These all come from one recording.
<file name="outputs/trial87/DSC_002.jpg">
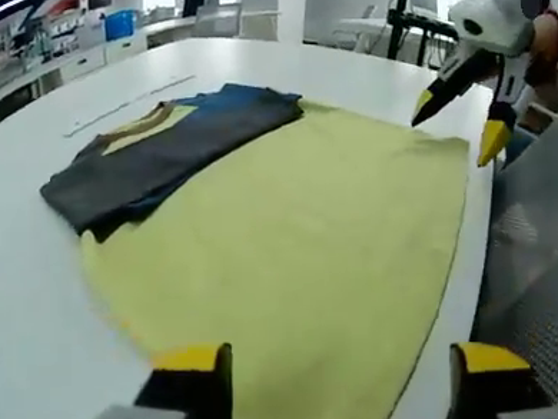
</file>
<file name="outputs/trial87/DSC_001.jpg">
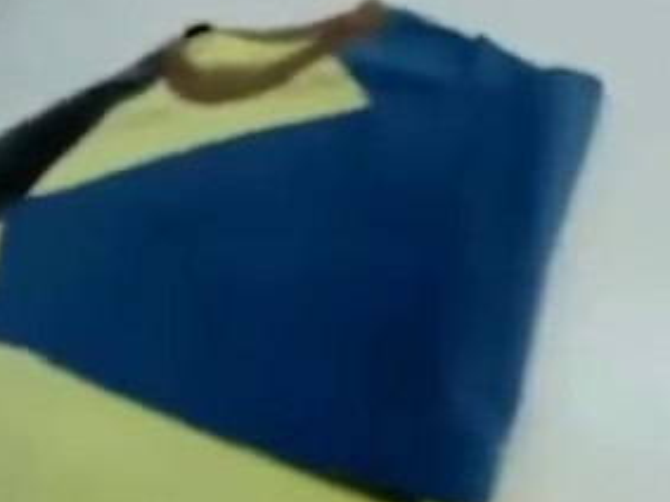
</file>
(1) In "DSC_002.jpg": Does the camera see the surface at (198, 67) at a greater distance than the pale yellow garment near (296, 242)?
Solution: yes
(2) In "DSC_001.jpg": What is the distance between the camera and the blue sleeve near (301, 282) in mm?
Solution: The blue sleeve near (301, 282) has a depth from the camera of 158 mm.
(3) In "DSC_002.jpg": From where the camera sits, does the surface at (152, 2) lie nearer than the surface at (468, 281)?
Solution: no
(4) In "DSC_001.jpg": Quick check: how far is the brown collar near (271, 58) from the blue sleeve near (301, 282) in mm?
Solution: The blue sleeve near (301, 282) lies at a distance from the brown collar near (271, 58) of about 136 mm.
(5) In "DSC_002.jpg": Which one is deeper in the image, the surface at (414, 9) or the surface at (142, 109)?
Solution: Seen from the camera, of the surface at (142, 109) and the surface at (414, 9) the further one is the surface at (414, 9).
